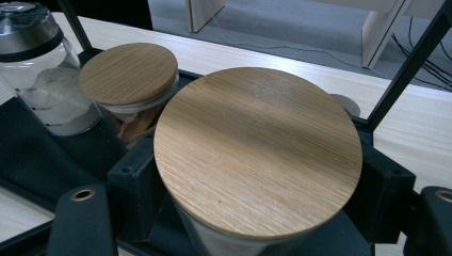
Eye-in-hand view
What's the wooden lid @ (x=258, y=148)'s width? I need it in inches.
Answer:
2.2in
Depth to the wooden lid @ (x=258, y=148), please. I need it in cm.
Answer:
6.4cm
